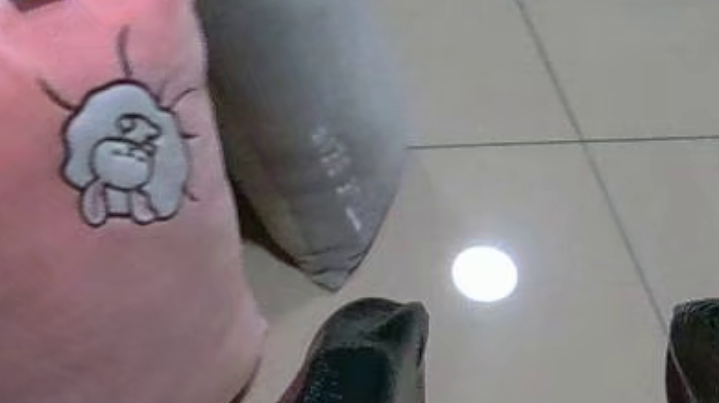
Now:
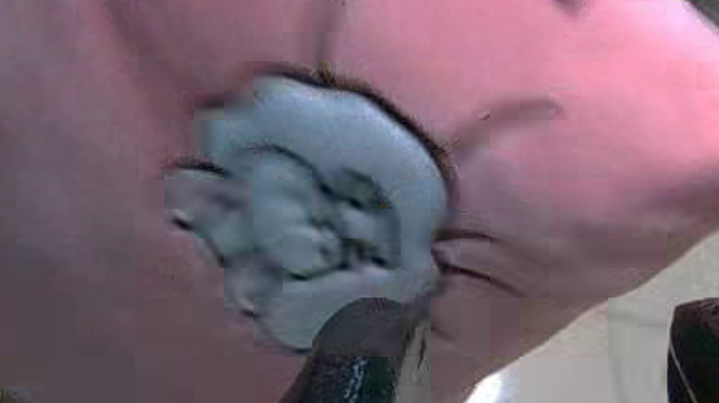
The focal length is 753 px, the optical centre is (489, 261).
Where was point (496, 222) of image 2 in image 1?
moved
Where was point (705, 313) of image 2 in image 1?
on the gripper
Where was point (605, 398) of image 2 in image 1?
[602, 226]
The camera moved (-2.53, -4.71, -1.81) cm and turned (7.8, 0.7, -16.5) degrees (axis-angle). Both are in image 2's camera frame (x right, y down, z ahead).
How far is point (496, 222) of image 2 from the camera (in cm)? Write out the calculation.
Same point in image 1: it moved, so can't triangulate
Estimated depth ≈ 20.6 cm
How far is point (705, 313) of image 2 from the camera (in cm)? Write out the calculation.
Same point in image 1: it moves with the camera, so can't triangulate
Estimated depth ≈ 10.7 cm
